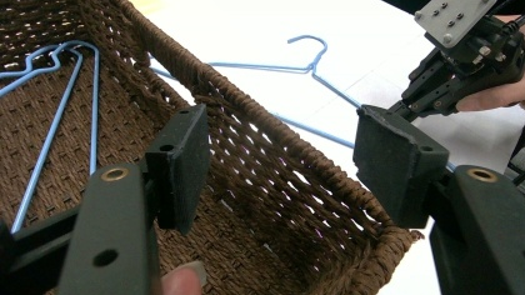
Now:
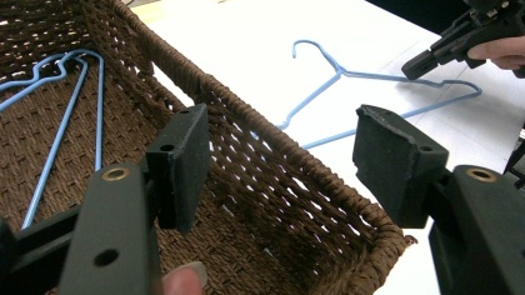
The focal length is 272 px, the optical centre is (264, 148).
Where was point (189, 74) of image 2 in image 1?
[186, 64]
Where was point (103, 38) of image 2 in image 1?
[97, 28]
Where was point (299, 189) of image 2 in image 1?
[300, 183]
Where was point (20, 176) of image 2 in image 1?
[13, 170]
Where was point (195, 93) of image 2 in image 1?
[192, 83]
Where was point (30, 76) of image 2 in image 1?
[23, 68]
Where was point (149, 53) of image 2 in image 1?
[144, 42]
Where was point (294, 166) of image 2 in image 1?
[295, 159]
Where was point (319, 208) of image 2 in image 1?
[320, 202]
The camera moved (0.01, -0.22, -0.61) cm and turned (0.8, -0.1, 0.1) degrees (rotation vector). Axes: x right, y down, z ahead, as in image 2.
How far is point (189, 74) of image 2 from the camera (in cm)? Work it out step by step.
In image 1: (186, 64)
Lens distortion: small
With the camera's turn undone = (186, 64) rotated by (-0.8, 0.1, -0.1) degrees = (187, 68)
Parallax in y = 68 - 74 = -6 px, too small to triangulate
Depth: about 18.9 cm
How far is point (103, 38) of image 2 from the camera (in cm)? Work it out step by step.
In image 1: (97, 28)
Lens distortion: small
With the camera's turn undone = (97, 28) rotated by (-0.8, 0.1, -0.1) degrees = (98, 33)
Parallax in x = 98 - 103 = -5 px, too small to triangulate
Depth: about 29.1 cm
